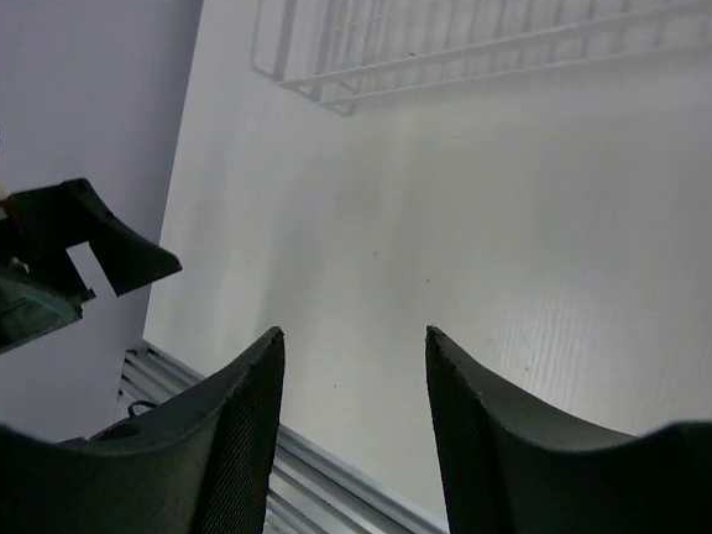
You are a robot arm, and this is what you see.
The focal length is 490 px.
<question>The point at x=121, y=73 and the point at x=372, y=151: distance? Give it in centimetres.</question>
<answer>The estimated distance from the point at x=372, y=151 to the point at x=121, y=73 is 50.9 cm.</answer>
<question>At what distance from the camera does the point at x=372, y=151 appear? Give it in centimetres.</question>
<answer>The distance from the camera to the point at x=372, y=151 comes out to 52.2 cm.</answer>
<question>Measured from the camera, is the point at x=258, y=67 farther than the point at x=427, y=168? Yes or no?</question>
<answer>Yes.</answer>
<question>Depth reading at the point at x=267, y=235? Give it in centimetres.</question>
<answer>The depth of the point at x=267, y=235 is 62.7 cm.</answer>
